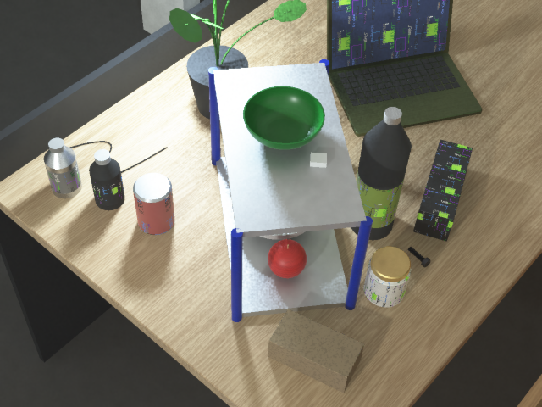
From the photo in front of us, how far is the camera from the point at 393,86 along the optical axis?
193.4 centimetres

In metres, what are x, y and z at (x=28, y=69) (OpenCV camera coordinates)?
(-0.865, -0.475, 2.984)

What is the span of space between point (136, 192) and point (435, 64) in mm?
821

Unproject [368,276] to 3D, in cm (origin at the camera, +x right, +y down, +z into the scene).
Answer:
(17.9, 13.4, 153.3)

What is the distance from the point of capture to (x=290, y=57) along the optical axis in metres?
2.00

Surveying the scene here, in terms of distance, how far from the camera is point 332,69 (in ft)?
6.41

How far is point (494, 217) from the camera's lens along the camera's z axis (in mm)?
1713

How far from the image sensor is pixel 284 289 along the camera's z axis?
1.57 meters

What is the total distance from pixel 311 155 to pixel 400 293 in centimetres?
31.8

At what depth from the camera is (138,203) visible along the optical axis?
1593mm

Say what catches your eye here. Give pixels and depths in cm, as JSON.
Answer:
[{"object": "block", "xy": [318, 159], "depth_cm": 143.2}, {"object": "bottle", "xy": [62, 170], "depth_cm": 164.2}]

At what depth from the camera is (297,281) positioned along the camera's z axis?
158.3 centimetres

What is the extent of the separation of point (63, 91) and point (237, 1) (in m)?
0.52

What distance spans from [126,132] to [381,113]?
22.33 inches

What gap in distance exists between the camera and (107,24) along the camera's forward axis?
3156 mm

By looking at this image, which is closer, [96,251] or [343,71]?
[96,251]

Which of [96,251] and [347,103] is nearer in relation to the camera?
[96,251]

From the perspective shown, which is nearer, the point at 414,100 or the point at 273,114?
the point at 273,114
